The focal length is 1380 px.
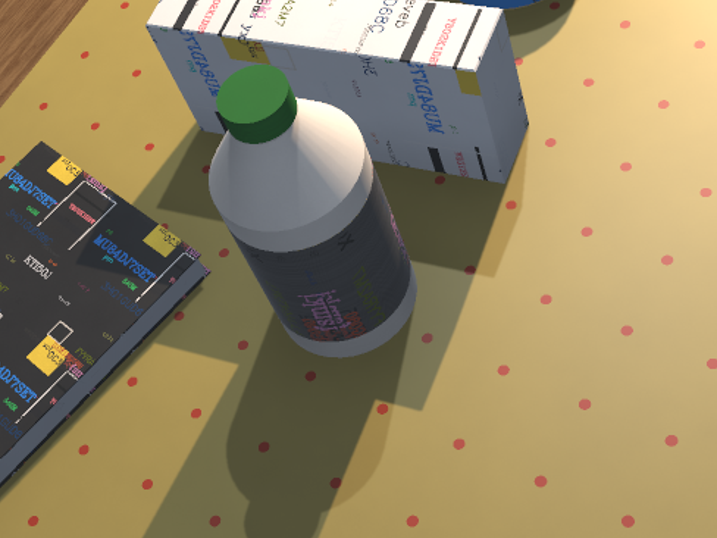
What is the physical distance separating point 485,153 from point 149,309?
0.181 metres

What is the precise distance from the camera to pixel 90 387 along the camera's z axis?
67.5 centimetres

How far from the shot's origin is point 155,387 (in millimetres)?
669

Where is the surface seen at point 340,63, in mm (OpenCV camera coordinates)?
(-9, -96, 649)

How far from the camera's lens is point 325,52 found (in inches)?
25.42

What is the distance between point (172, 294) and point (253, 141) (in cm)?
16.0

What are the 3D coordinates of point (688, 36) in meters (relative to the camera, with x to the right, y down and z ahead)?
(0.166, -0.118, 0.707)

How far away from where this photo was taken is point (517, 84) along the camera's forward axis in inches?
26.45

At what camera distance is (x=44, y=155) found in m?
0.750

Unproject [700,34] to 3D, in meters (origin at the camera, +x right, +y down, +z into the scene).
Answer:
(0.172, -0.118, 0.705)

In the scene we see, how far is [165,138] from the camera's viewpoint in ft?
2.483

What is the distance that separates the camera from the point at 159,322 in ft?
2.259

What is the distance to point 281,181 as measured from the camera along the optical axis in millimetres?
558

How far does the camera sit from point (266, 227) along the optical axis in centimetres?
56.7
